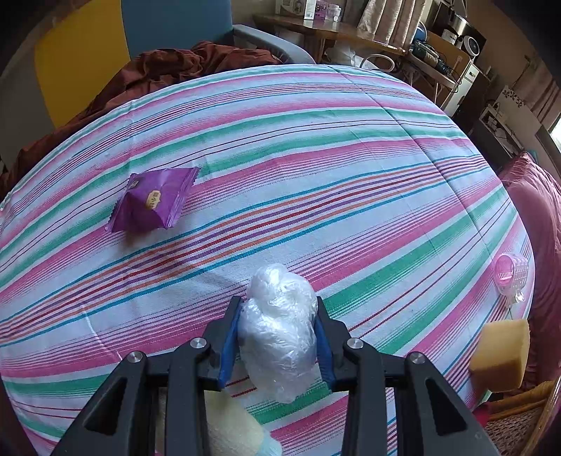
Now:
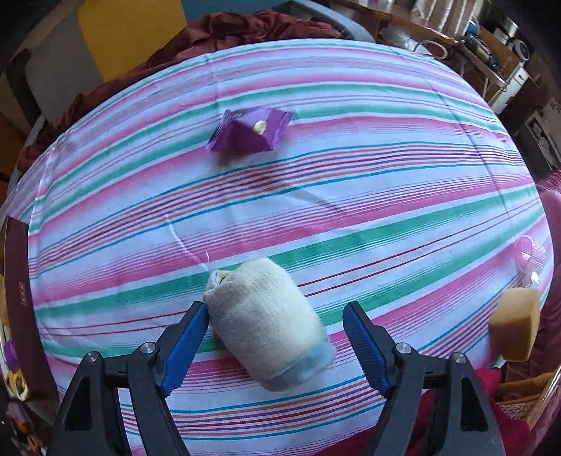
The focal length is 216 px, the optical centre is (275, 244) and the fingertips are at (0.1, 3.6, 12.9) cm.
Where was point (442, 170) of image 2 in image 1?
[396, 205]
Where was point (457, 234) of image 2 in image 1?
[419, 284]
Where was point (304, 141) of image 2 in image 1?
[215, 202]
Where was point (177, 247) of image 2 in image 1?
[95, 342]
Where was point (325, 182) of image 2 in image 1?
[239, 257]
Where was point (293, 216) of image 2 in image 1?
[202, 307]
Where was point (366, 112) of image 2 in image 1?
[295, 148]
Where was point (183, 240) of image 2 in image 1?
[99, 335]
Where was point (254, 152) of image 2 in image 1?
[154, 227]
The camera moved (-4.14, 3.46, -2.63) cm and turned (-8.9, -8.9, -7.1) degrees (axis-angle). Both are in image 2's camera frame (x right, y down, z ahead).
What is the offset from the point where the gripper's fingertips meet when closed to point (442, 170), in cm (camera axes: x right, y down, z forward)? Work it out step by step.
In image 1: (396, 205)
Lens distortion: too large to triangulate
Depth by eye ≈ 16.7 cm
Right of the camera ≈ 17.6 cm
Down from the camera ≈ -7.8 cm
From the fingertips = (right, down, depth) - fingertips = (17.6, -7.8, 16.7) - (0.1, 3.6, 12.9) = (17.5, -11.4, 3.8) cm
Would closing now pinch that exact spot? no
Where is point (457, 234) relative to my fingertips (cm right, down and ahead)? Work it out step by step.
In image 1: (419, 284)
Lens distortion: too large to triangulate
Depth by eye ≈ 14.9 cm
Right of the camera ≈ 17.0 cm
Down from the camera ≈ -1.0 cm
From the fingertips = (right, down, depth) - fingertips = (17.0, -1.0, 14.9) - (0.1, 3.6, 12.9) = (16.9, -4.6, 2.0) cm
Would closing now pinch that exact spot? no
